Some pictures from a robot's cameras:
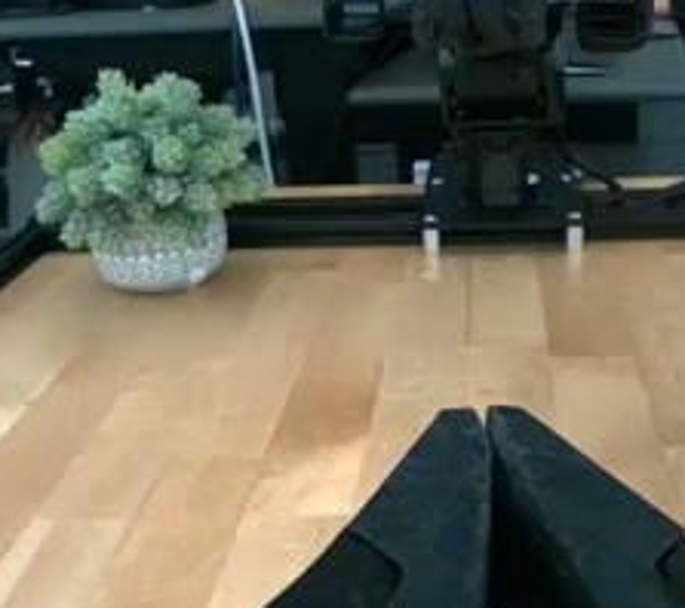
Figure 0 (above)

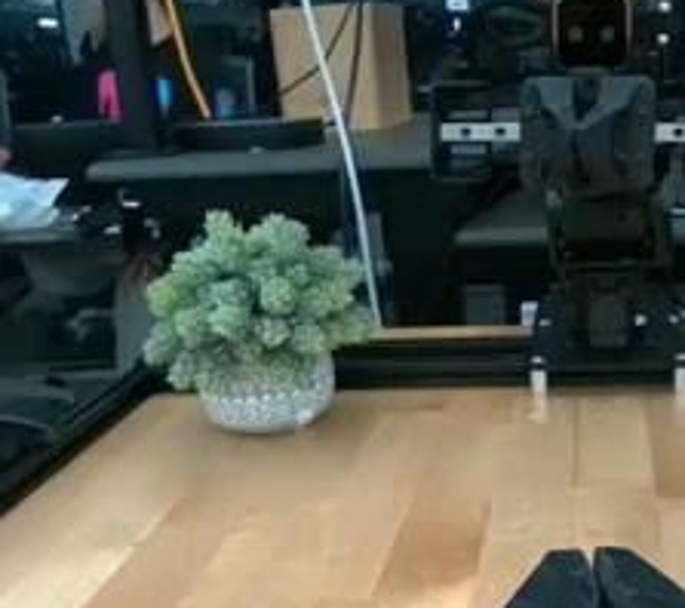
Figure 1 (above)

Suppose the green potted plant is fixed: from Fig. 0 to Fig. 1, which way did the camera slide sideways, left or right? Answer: left
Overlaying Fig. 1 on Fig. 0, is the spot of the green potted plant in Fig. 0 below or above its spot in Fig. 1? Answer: above
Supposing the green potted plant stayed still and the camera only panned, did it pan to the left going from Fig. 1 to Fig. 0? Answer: no
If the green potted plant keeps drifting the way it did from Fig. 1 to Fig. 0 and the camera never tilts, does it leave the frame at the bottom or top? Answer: top
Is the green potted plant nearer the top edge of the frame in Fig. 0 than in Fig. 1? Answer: yes
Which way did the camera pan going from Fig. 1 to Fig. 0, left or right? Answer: right
